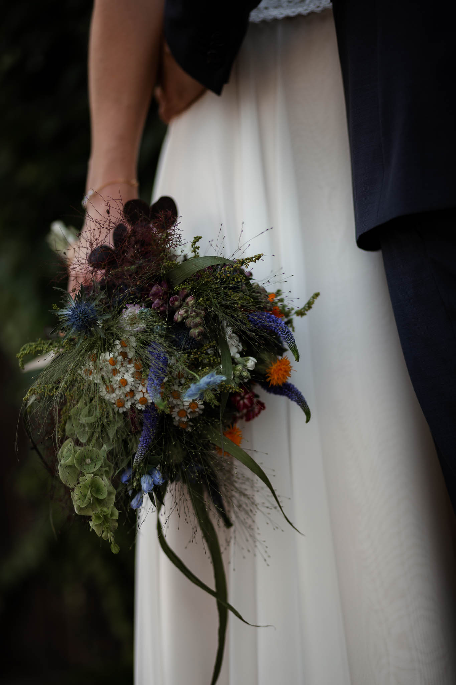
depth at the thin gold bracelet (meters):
0.707
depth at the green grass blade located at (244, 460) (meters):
0.538
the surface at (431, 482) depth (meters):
0.606
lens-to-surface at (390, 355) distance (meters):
0.617
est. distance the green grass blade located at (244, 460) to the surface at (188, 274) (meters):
0.171
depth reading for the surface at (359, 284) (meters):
0.636
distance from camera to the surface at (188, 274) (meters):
0.559
